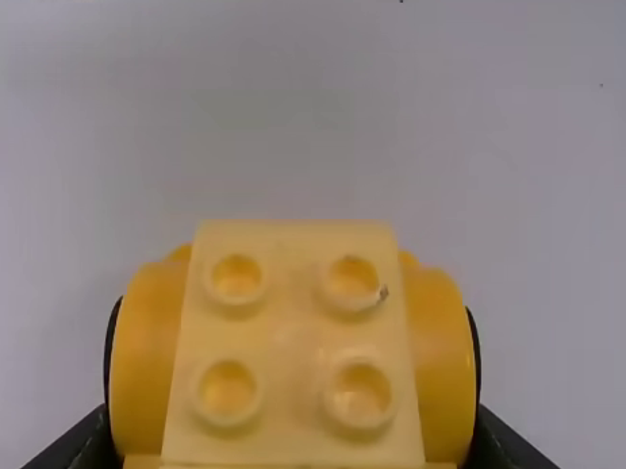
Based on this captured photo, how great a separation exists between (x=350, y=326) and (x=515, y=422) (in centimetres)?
5.7

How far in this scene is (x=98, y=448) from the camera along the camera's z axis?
0.071 m

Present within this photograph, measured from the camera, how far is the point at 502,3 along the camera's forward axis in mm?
205

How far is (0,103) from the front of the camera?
0.161 meters

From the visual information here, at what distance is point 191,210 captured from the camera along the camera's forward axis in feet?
0.452

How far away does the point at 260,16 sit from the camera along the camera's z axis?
0.637 feet

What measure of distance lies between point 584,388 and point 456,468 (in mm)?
48

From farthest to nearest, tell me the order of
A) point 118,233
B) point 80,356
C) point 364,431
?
point 118,233
point 80,356
point 364,431

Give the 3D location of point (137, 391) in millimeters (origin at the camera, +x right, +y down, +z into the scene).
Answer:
(-25, 22, 74)

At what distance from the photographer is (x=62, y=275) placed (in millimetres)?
124

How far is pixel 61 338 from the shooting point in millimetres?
114

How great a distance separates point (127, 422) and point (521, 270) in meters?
0.098

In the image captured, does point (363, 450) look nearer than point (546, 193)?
Yes

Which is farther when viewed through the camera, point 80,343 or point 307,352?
point 80,343

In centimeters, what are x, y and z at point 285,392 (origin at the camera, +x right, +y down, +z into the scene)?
(-0.3, 2.0, 6.5)

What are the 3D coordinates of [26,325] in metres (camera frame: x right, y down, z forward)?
(-0.065, 0.021, 0.116)

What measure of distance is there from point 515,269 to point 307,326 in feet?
0.257

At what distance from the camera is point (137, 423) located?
0.240ft

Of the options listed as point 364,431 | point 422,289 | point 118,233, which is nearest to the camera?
point 364,431

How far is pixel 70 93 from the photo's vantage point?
0.165 meters

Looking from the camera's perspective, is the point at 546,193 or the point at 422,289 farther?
the point at 546,193

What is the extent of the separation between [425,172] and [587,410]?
0.071 metres
